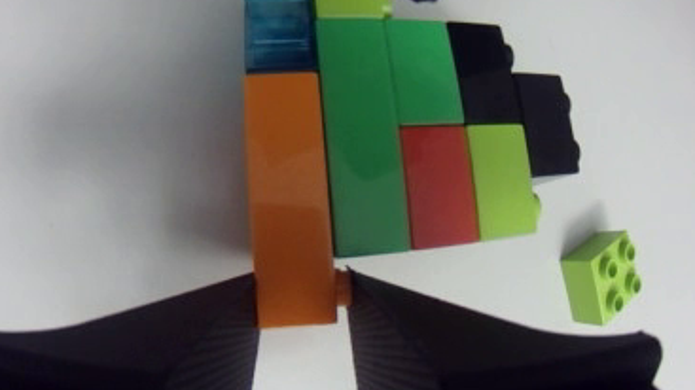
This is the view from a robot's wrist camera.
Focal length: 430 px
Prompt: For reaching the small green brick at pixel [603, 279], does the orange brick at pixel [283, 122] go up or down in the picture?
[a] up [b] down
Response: b

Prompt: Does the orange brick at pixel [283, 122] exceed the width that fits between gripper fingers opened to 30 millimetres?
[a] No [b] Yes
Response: a

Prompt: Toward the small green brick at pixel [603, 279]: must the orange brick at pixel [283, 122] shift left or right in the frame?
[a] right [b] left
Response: a

